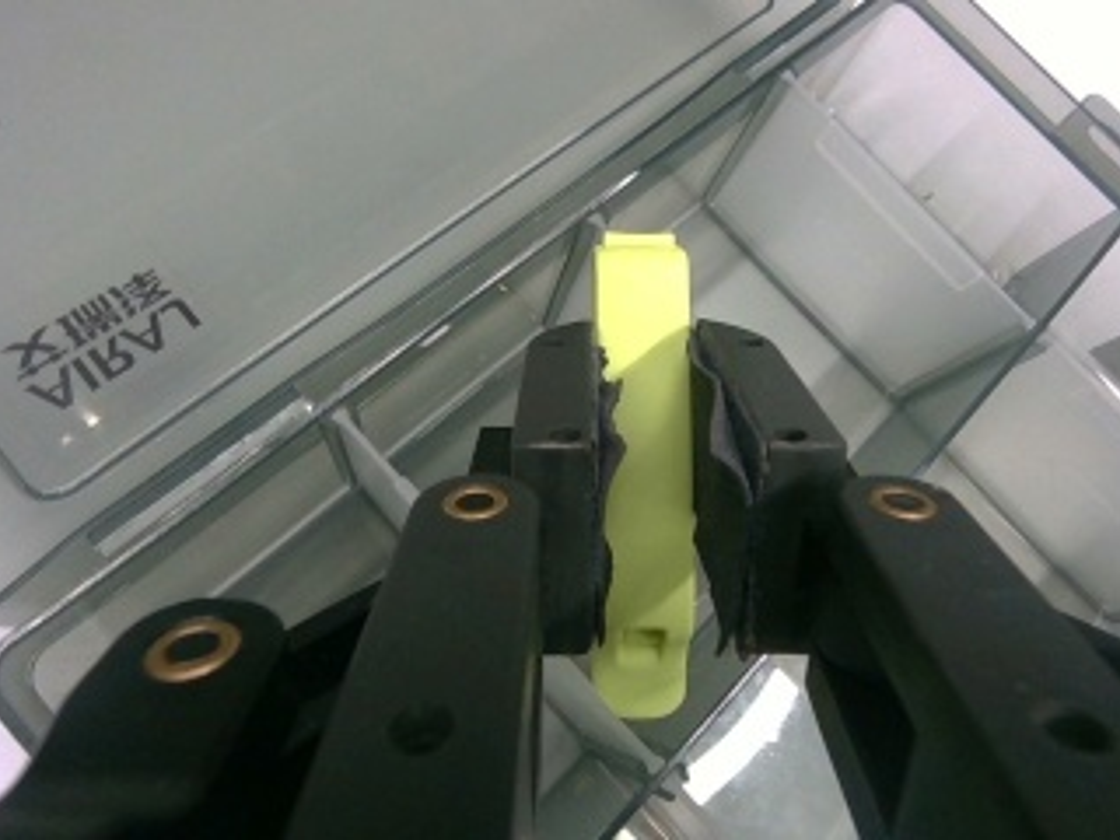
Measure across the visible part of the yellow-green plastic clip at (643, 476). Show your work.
Real size ≈ 6.1 cm
Endpoints: (641, 719), (645, 236)
Size in the image = √((645 - 641)² + (719 - 236)²) = 483 px
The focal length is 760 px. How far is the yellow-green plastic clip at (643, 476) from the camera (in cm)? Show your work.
Distance = focal length × real size / size in the image = 760 × 6.1 / 483 = 9.6 cm
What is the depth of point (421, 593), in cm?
6.3
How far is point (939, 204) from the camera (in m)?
0.18
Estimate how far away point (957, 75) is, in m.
0.16
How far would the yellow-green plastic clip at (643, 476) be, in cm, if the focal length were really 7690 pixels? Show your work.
Distance = focal length × real size / size in the image = 7690 × 6.1 / 483 = 97.1 cm
